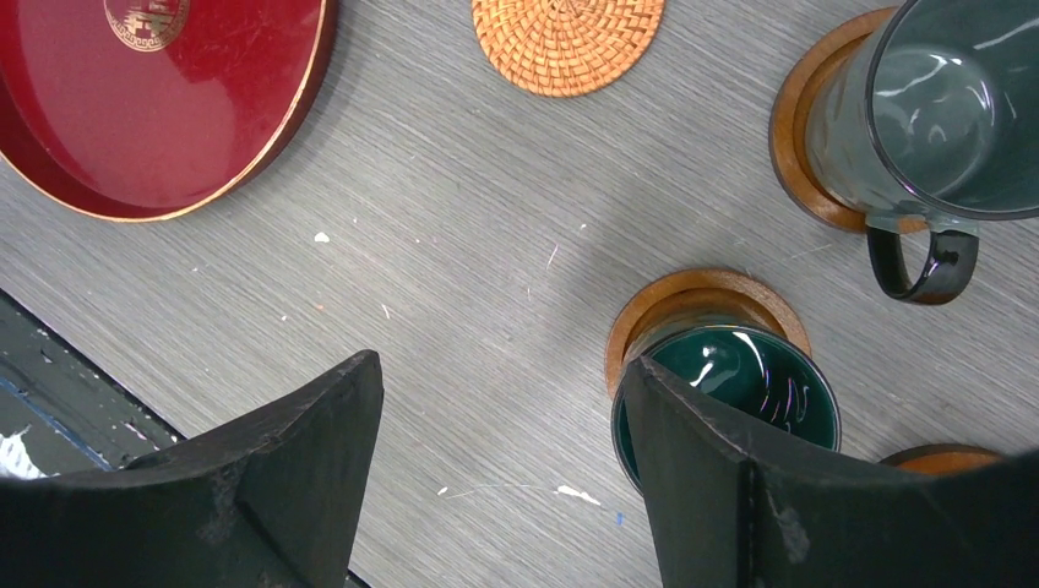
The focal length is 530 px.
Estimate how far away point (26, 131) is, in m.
0.385
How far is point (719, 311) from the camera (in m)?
0.267
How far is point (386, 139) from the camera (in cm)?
32.9
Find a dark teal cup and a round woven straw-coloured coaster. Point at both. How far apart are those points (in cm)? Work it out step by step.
Dark teal cup: pixel (738, 361), depth ≈ 27.5 cm
Round woven straw-coloured coaster: pixel (560, 45), depth ≈ 29.4 cm
Difference across the image ≈ 19.6 cm
Depth difference = 29.4 − 27.5 = 1.9 cm
Distance = √(difference across the image² + depth difference²) = √(19.6² + 1.9²) = 19.7 cm
